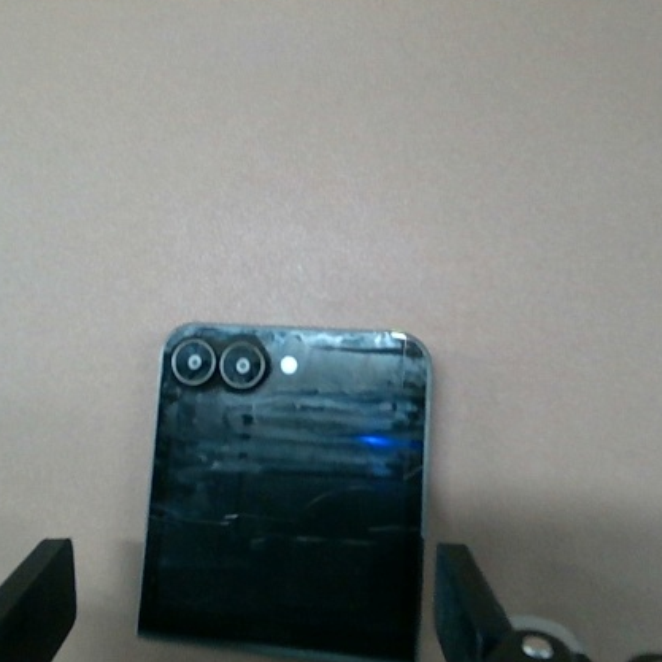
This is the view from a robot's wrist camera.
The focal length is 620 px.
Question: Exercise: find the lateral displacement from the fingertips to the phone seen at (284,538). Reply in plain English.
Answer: Approximately 0.007 m to the right.

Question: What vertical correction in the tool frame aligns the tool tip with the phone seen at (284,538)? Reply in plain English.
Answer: Nudge it 0.006 m up.

